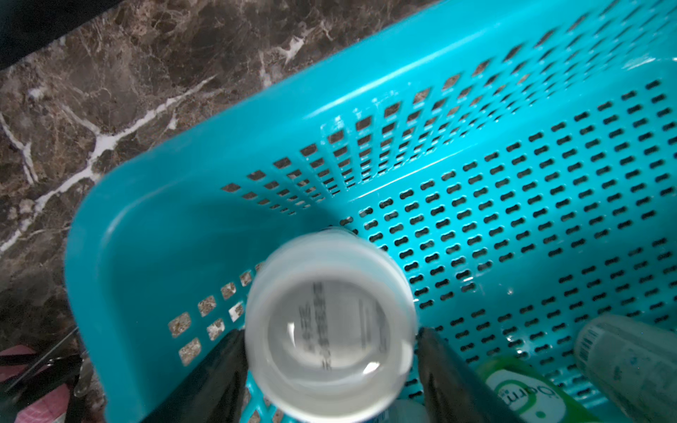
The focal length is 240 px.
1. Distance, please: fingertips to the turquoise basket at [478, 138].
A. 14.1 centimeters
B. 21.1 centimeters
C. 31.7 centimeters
A
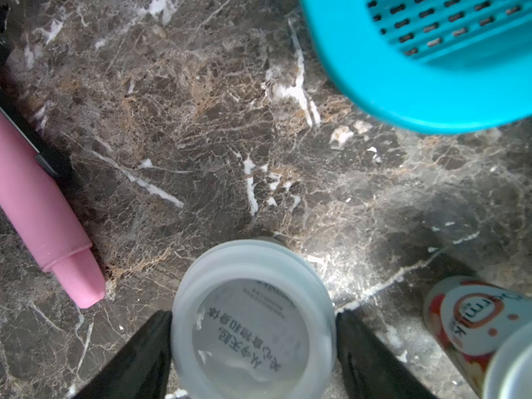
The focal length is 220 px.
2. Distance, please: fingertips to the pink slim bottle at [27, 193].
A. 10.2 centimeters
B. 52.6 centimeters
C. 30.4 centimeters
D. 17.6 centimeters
D
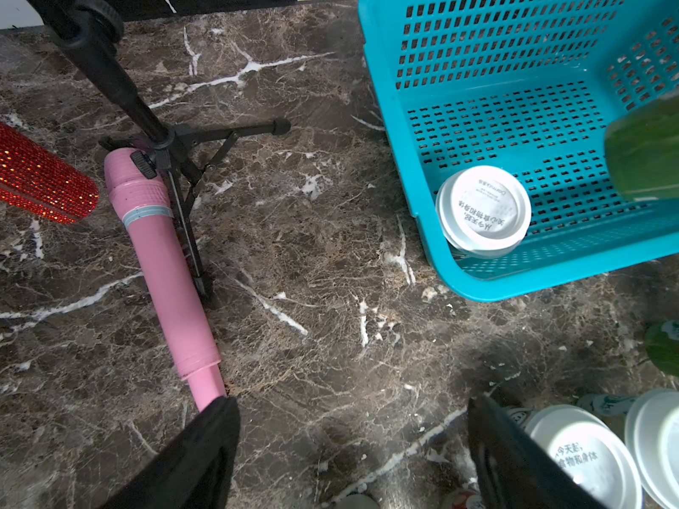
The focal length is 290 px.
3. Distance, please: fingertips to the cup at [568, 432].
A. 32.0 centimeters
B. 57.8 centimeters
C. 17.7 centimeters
C
